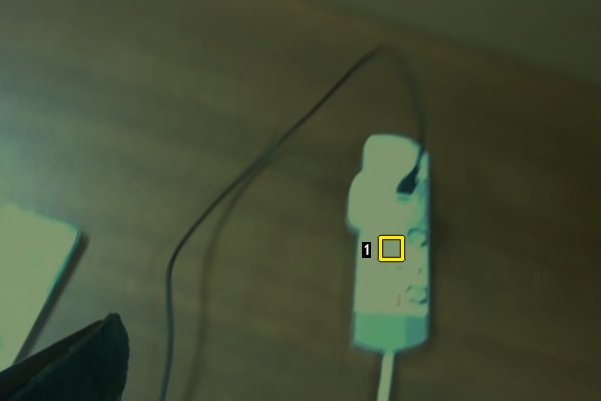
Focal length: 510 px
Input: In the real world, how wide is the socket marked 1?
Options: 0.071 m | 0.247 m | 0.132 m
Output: 0.071 m
